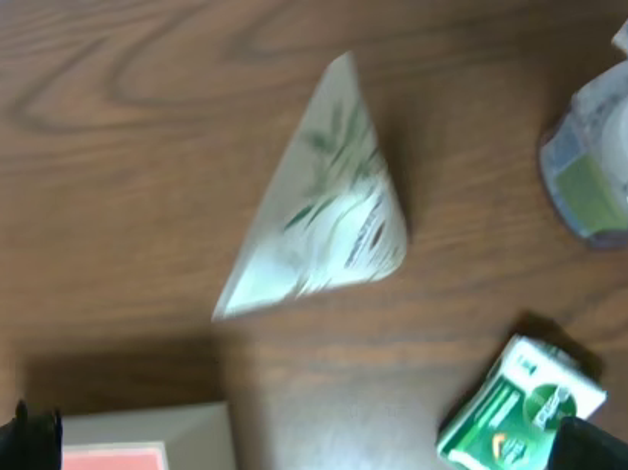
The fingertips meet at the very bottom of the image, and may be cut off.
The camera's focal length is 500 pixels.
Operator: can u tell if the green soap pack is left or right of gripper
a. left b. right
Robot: b.
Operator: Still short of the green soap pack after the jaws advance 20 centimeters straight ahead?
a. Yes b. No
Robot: b.
